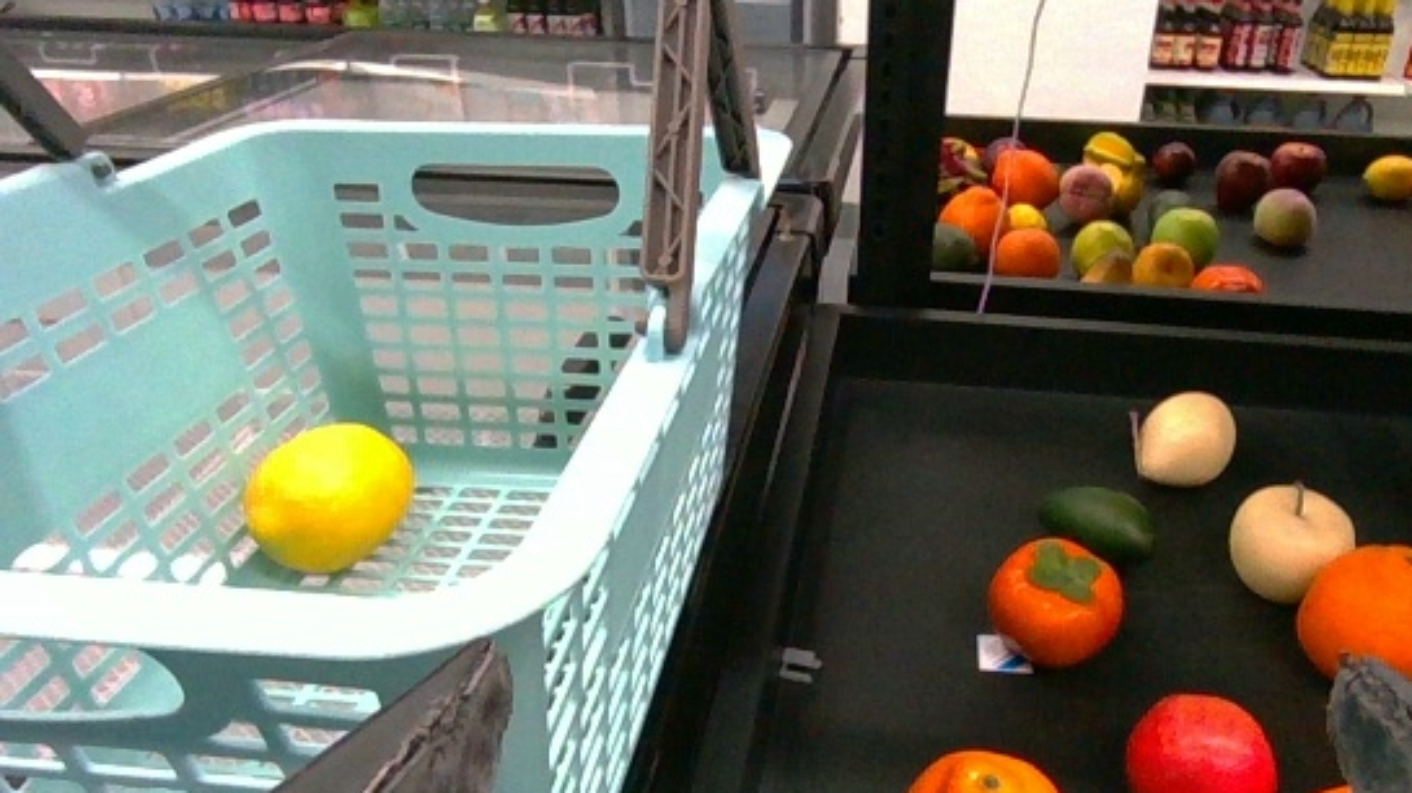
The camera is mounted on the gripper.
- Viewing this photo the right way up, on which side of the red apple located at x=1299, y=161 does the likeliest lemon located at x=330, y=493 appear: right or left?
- left
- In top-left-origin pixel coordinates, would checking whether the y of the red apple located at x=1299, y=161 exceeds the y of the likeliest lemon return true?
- no
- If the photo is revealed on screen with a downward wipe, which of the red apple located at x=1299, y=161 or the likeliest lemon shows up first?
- the red apple
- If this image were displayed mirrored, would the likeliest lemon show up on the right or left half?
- right
